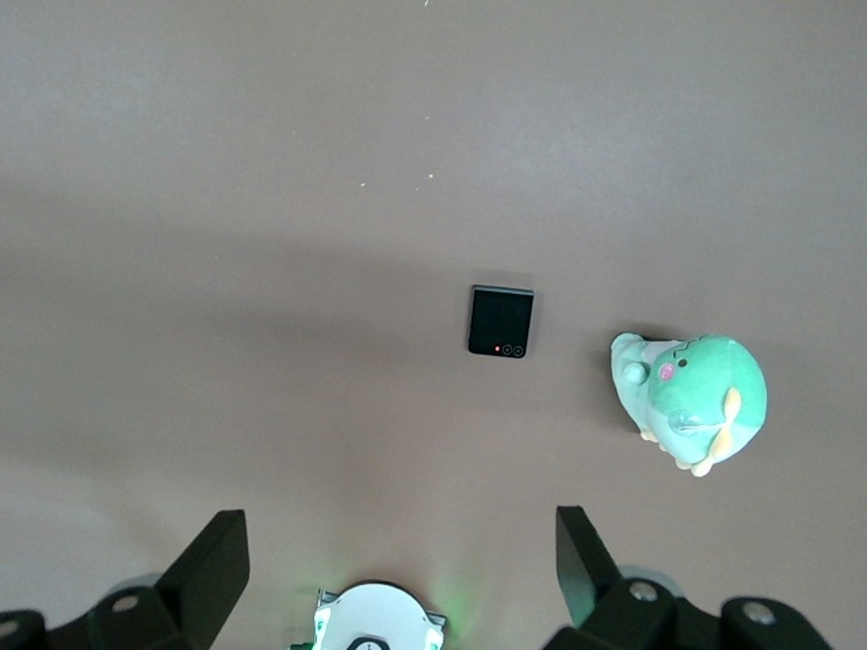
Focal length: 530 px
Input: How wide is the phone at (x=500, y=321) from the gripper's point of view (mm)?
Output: Around 73 millimetres, I'd say.
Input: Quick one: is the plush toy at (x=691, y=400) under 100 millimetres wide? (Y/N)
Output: N
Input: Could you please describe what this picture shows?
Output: A dark folded phone and a green plush toy lie apart on a plain grey surface, with black gripper jaws and a white rounded device at the bottom edge.
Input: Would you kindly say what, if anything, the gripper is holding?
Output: Nothing, it is empty
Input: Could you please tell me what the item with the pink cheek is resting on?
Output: A plain grey surface
